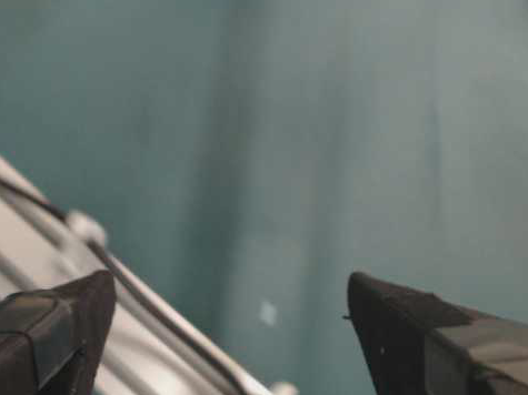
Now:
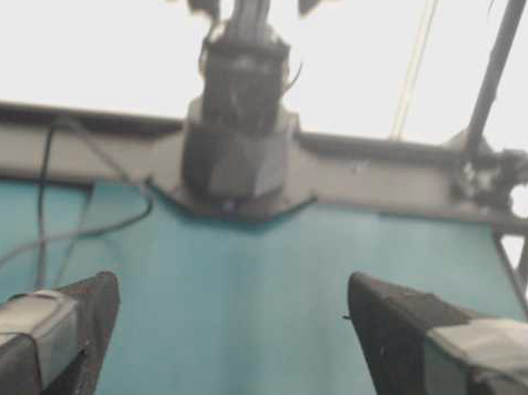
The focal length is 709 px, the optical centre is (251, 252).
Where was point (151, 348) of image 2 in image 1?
[116, 91]
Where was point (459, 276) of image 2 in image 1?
[513, 64]
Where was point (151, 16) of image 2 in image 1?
out of view
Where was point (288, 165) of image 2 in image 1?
out of view
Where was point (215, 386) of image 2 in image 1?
[192, 156]
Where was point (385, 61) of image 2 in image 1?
out of view
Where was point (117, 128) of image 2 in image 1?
out of view
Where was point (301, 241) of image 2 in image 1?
out of view
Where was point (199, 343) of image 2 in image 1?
[179, 94]
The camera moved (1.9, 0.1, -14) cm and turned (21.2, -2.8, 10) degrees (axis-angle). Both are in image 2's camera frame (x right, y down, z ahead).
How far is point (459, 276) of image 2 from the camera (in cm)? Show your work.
Same point in image 1: (513, 64)
Lens distortion: small
With the camera's turn undone = (513, 64) rotated by (-21.2, 2.8, -10) degrees = (529, 284)
Shift in x = 529 − 459 = 70 px
Pixels from centre = 529 − 251 = 278 px
Depth = (focal length × move right − pixels from centre × move ahead) ÷ shift = (709 × 1.9 − 278 × (-14)) ÷ 70 = (1347.1 − (-3892)) ÷ 70 = 5239.1 ÷ 70 = 74.8 cm
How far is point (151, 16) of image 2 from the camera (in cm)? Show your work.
Same point in image 1: out of view, so can't triangulate
Estimated depth ≈ 124.9 cm
